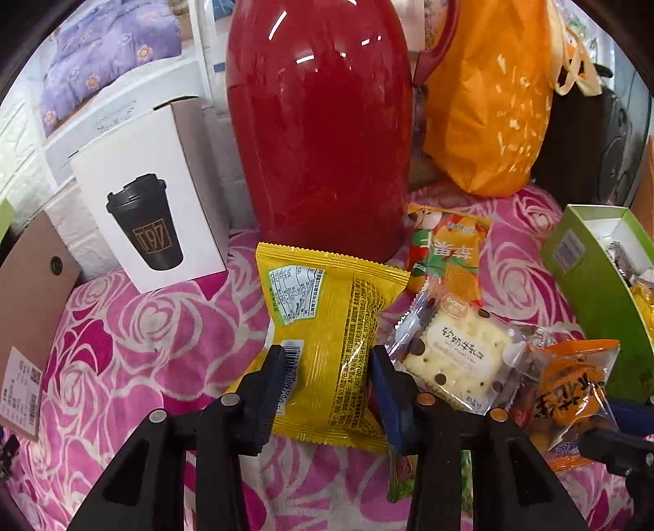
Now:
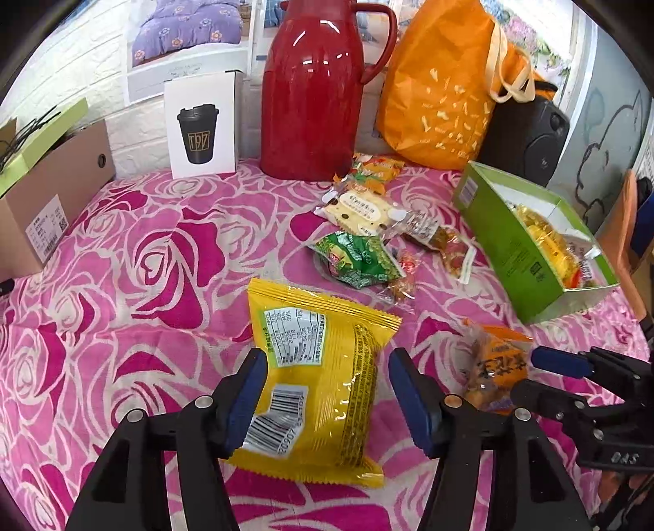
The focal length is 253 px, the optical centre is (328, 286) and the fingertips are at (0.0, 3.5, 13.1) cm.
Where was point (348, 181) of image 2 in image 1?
[429, 284]
